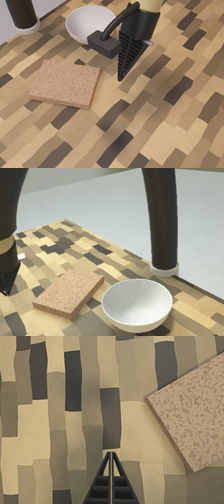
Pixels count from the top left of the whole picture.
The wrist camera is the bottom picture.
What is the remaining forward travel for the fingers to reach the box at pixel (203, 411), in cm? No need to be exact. 9 centimetres.
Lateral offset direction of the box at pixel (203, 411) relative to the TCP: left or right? Right.
